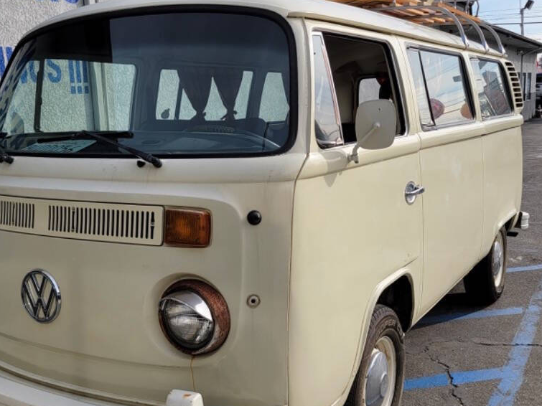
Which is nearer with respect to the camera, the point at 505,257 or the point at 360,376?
the point at 360,376

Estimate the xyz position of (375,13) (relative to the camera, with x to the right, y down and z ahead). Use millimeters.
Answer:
(559, -1018, 3452)

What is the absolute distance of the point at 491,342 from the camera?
4660 mm

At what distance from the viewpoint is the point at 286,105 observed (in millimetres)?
2469

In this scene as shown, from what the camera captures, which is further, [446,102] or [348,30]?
[446,102]

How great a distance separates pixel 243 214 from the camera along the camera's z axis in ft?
7.32

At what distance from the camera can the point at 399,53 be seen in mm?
3371

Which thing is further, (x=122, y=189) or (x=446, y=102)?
(x=446, y=102)

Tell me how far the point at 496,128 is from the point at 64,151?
351 centimetres

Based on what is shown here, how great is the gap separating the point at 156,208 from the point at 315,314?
0.71m

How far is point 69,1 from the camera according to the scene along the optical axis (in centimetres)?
609

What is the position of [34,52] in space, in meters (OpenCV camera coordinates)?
(-1.19, -0.76, 3.10)

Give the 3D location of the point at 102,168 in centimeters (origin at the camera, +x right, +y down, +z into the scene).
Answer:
(-66, -14, 244)

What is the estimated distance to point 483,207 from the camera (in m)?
4.68

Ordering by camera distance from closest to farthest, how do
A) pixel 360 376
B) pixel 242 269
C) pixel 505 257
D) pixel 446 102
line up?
pixel 242 269
pixel 360 376
pixel 446 102
pixel 505 257

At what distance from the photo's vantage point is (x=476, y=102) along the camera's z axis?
15.3 feet

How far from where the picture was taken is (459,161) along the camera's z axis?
410cm

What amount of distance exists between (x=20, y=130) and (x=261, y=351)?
1615 millimetres

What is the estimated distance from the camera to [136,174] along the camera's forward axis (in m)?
2.37

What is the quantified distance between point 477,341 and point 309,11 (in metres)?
3.03

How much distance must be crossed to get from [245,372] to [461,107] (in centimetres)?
280

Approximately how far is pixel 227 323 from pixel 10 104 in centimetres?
166

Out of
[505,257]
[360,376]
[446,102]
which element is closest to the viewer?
[360,376]
